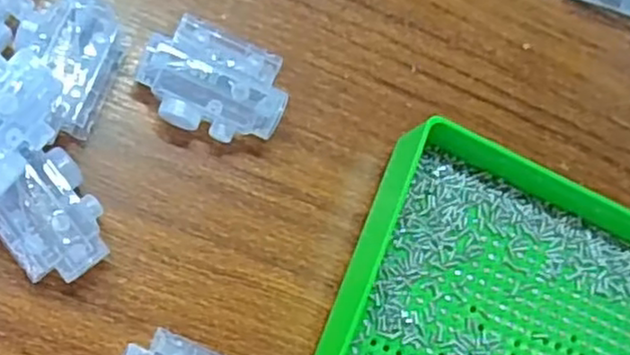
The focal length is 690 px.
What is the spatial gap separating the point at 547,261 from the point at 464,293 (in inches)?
1.91

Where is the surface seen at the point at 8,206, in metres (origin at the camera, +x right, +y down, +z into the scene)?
(-0.131, 0.012, 0.276)

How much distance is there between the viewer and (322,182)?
35.7 centimetres

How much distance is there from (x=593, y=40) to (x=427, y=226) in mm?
150

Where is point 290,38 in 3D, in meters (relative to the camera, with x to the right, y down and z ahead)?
(-0.014, -0.070, 0.360)

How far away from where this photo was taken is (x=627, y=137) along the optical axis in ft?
1.377

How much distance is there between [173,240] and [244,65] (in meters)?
0.089

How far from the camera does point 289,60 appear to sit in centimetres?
35.8

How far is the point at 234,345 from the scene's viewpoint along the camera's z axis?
1.074ft

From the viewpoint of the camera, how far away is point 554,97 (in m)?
0.408

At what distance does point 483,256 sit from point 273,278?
107 mm

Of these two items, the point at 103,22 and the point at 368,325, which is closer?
the point at 103,22

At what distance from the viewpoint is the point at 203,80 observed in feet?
1.034

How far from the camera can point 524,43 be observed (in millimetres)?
406

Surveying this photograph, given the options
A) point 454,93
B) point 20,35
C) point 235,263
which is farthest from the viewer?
point 454,93

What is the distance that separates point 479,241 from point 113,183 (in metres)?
0.185

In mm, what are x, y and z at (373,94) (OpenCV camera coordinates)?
(28, -42, 372)

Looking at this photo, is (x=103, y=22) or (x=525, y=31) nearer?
(x=103, y=22)

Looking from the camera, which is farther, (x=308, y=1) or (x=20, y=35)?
(x=308, y=1)

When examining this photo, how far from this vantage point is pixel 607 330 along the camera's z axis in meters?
0.381

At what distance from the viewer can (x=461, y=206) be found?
1.193 ft

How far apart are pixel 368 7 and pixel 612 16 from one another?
14.2 centimetres

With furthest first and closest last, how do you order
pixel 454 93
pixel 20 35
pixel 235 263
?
pixel 454 93 → pixel 235 263 → pixel 20 35
